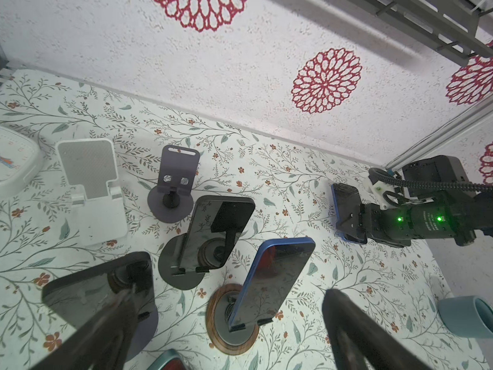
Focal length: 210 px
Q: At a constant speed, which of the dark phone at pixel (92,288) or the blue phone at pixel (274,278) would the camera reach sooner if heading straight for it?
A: The dark phone.
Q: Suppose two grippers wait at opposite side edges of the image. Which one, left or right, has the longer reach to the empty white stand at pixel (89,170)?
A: Right.
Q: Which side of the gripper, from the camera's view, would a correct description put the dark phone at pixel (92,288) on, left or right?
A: Left.
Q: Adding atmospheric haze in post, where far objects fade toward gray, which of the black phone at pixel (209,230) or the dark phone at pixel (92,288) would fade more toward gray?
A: The black phone.
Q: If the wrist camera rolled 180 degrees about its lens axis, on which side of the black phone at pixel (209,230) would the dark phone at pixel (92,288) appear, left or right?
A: Right.
